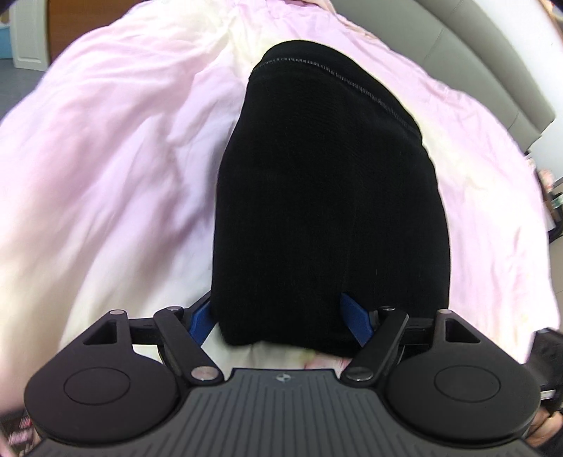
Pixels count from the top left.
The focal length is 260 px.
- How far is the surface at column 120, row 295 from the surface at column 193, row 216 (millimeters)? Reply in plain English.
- Measured in 3D, the distance from the surface at column 120, row 295 to the surface at column 193, row 216 is 75mm.
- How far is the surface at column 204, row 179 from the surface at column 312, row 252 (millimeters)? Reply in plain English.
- Measured in 3D, the distance from the surface at column 204, row 179 to the surface at column 312, row 252 is 107mm.
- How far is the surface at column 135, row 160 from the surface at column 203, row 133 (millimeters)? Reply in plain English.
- Measured in 3D, the distance from the surface at column 135, row 160 to the surface at column 203, row 133 is 66mm.
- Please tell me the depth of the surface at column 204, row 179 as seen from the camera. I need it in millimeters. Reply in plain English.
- The surface at column 204, row 179 has a depth from the camera of 194mm.
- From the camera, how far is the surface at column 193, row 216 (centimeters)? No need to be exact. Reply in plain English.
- The range from the camera to the surface at column 193, row 216 is 18cm.
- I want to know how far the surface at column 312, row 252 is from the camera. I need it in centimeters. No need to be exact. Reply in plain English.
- The distance between the lens and the surface at column 312, row 252 is 14cm.
